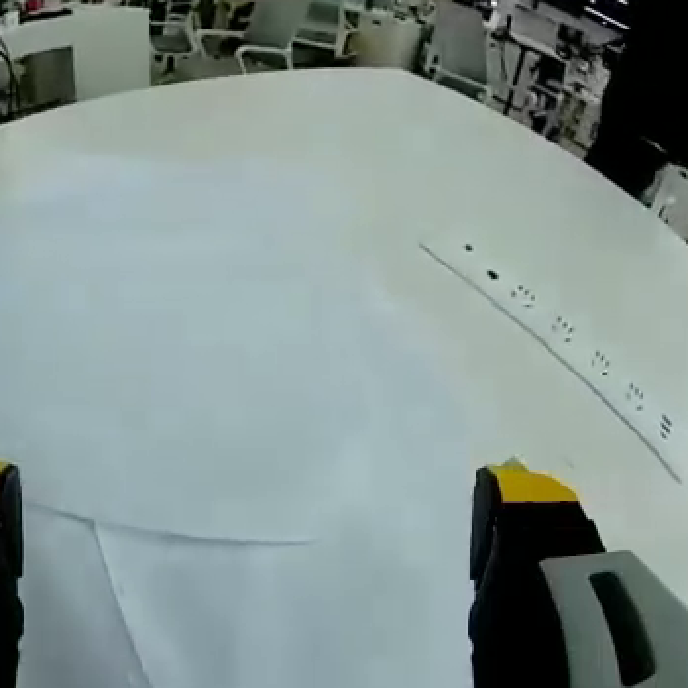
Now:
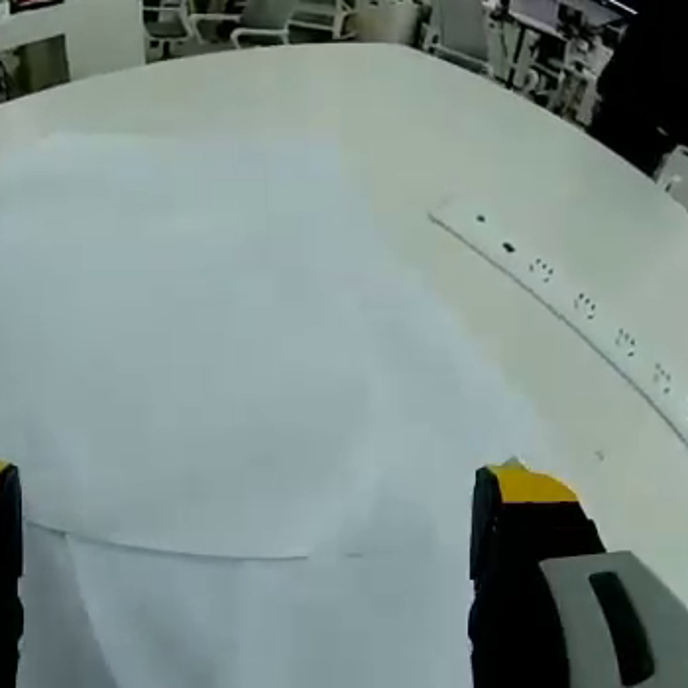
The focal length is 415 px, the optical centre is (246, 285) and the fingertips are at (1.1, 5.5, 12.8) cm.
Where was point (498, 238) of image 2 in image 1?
[483, 266]
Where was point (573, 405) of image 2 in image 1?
[546, 420]
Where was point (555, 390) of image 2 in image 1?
[529, 405]
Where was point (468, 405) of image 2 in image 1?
[448, 418]
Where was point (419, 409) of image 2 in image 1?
[404, 421]
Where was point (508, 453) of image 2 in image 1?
[506, 454]
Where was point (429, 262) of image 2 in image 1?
[418, 288]
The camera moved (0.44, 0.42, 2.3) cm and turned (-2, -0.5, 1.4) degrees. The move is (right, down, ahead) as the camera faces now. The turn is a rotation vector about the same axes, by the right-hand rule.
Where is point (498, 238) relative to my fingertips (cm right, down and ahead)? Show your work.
In image 1: (483, 266)
Lens distortion: too large to triangulate
Estimated depth ≈ 25.4 cm
Right of the camera ≈ 17.9 cm
Down from the camera ≈ -3.3 cm
Offset = (right, down, depth) − fingertips = (17.9, -3.3, 25.4) − (1.1, 5.5, 12.8) = (16.8, -8.8, 12.6) cm
Between the fingers? no
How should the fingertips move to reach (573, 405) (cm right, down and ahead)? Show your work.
In image 1: (546, 420)
Lens distortion: too large to triangulate
Estimated depth ≈ 15.8 cm
Right of the camera ≈ 16.9 cm
Down from the camera ≈ 6.2 cm
Offset = (right, down, depth) − fingertips = (16.9, 6.2, 15.8) − (1.1, 5.5, 12.8) = (15.8, 0.7, 3.0) cm
Between the fingers? no
